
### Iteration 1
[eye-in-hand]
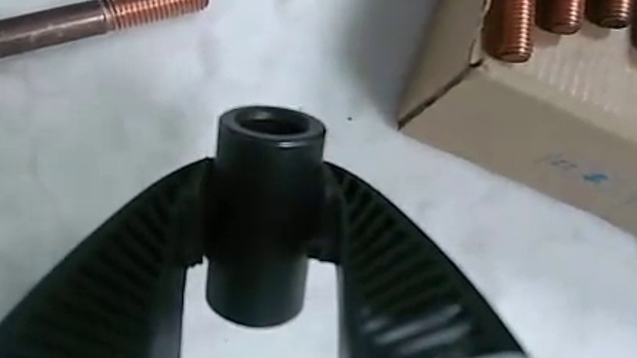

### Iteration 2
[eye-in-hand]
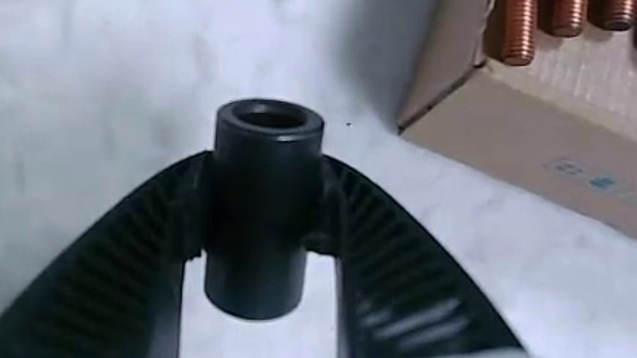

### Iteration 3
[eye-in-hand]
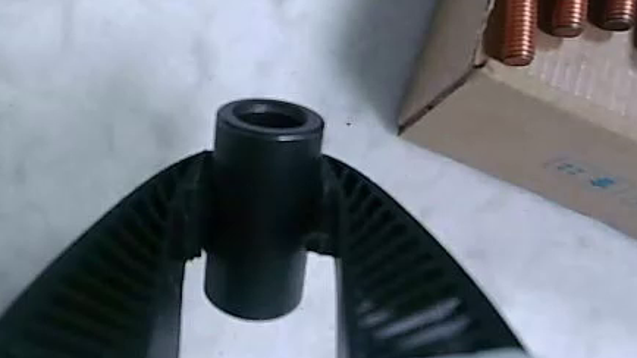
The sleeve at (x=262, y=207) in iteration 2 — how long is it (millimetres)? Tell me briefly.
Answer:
The estimated length of the sleeve at (x=262, y=207) in iteration 2 is 42mm.
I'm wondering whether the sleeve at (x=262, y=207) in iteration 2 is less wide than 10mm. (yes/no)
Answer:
no
